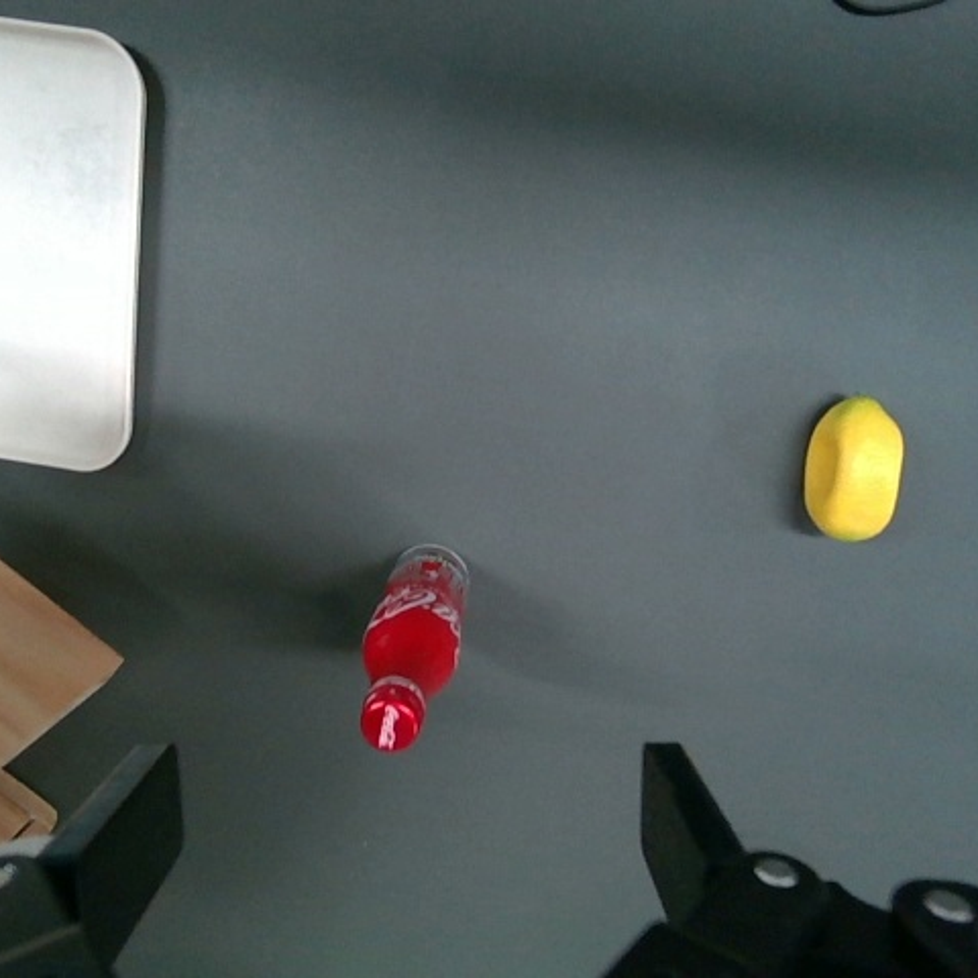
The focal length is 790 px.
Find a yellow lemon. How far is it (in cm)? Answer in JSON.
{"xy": [852, 469], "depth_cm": 44.9}
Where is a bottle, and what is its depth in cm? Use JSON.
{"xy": [406, 673], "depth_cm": 38.0}
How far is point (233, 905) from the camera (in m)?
0.611
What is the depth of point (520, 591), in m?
0.531
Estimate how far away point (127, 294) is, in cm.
50.1
